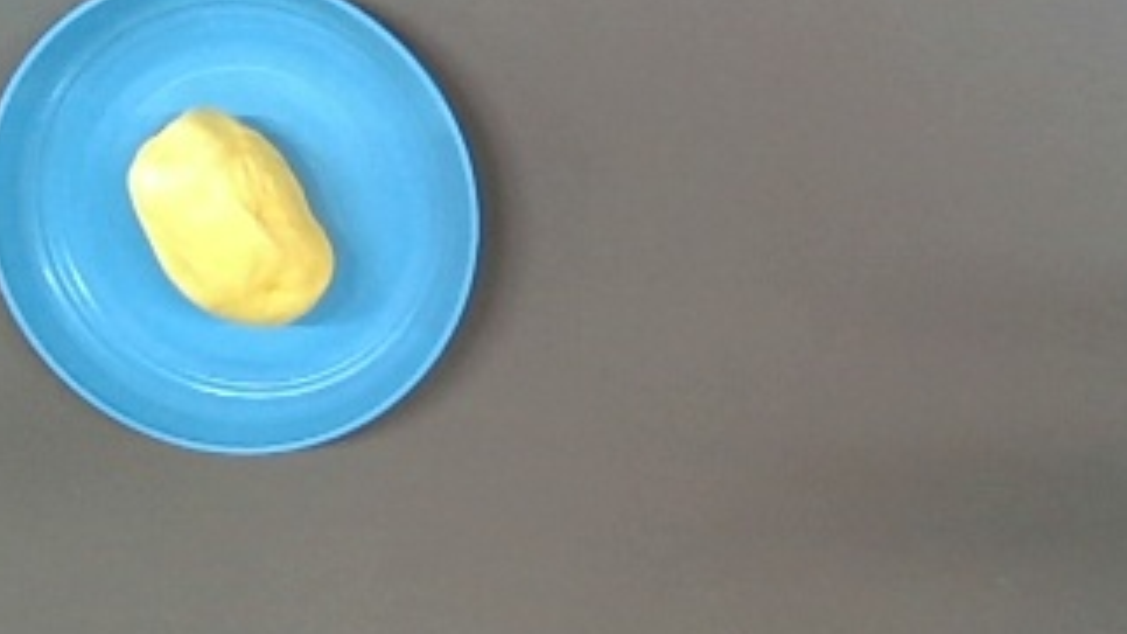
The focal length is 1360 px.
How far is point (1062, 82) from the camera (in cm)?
55.6
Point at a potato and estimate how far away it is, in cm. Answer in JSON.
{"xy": [232, 218], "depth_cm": 51.4}
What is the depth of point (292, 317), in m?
0.538
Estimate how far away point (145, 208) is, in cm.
51.6
